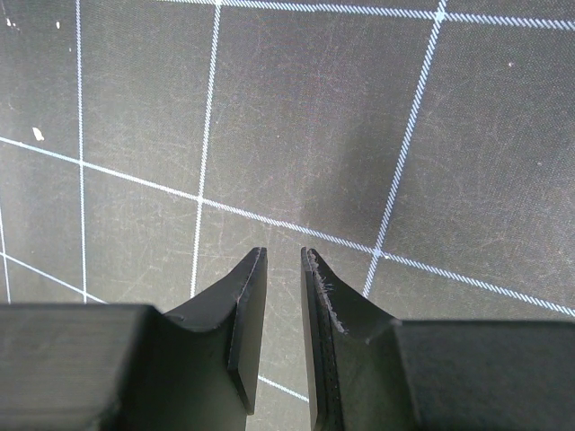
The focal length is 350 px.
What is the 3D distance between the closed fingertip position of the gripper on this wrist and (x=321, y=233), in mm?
45

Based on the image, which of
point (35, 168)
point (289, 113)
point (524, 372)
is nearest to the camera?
point (524, 372)

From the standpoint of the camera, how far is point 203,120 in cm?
20.1

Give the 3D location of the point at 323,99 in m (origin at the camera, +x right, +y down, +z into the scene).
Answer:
(0.017, -0.056, 0.171)

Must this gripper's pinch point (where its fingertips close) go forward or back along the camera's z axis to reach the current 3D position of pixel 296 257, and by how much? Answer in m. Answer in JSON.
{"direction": "forward", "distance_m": 0.048}

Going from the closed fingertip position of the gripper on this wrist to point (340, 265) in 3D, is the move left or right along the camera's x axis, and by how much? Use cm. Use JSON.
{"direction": "right", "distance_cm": 3.0}

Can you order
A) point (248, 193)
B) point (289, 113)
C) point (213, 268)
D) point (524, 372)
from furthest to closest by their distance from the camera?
point (213, 268)
point (248, 193)
point (289, 113)
point (524, 372)

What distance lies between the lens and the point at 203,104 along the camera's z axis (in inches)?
7.81

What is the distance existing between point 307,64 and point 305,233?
0.086m

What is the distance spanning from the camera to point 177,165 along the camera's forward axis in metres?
0.216

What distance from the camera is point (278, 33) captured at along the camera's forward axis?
0.564 feet

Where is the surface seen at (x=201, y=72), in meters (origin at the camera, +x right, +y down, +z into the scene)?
(-0.048, -0.079, 0.194)

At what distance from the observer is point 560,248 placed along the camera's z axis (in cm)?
14.6

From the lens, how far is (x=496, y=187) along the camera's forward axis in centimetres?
15.0

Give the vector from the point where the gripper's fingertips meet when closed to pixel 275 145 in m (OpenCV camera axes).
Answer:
(-0.004, -0.055, 0.037)

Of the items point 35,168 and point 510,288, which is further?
point 35,168

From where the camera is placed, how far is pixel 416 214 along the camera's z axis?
166 mm

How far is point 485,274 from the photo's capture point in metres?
0.160

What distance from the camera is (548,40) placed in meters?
0.132

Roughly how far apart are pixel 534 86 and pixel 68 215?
30.2 centimetres

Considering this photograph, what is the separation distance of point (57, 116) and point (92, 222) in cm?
7.9

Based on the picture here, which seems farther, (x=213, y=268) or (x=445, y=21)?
(x=213, y=268)

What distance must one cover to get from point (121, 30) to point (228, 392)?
0.221m

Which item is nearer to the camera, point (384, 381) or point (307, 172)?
point (384, 381)

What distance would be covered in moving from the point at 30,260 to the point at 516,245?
0.361 m

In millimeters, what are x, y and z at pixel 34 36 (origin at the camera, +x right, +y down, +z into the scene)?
(-174, -122, 239)

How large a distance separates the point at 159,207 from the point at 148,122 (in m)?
0.054
